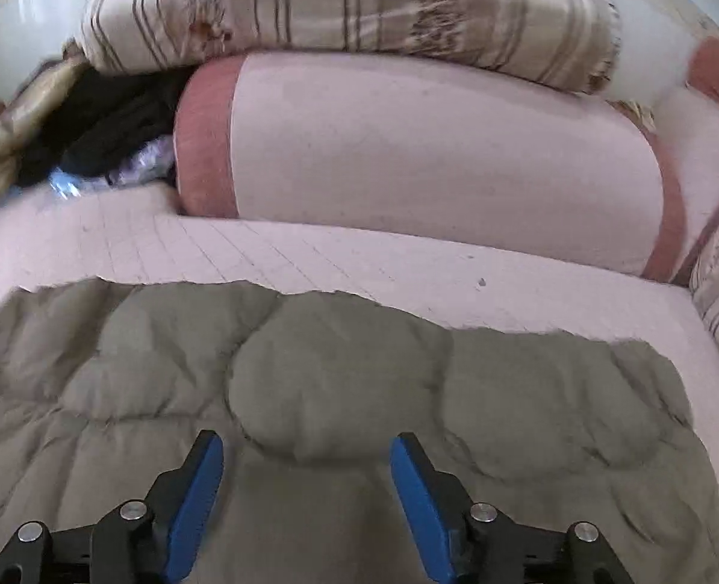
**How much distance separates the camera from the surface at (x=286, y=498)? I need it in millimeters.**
118 millimeters

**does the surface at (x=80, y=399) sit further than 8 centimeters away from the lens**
yep

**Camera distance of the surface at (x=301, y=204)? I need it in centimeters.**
45.2 centimeters

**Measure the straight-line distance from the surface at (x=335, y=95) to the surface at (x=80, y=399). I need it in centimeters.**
40.9 centimeters

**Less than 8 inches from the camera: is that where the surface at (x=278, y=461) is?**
yep

